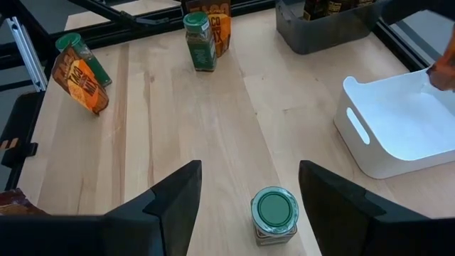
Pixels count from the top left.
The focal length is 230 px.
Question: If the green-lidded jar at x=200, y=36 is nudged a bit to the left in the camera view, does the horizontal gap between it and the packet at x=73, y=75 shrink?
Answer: yes

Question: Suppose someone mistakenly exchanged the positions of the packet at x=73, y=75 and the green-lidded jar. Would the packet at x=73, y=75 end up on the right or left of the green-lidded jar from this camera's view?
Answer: right

